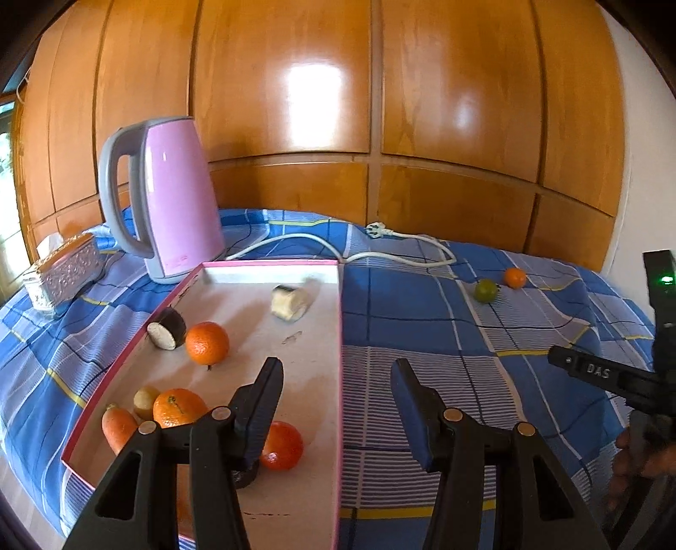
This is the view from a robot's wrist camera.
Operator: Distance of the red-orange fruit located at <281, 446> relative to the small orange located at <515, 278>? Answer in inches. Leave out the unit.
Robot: 15.6
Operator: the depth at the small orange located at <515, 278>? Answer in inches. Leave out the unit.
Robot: 13.3
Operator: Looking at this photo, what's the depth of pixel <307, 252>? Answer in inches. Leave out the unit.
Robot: 16.2
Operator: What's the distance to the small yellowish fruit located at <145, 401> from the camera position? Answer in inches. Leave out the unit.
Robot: 5.4
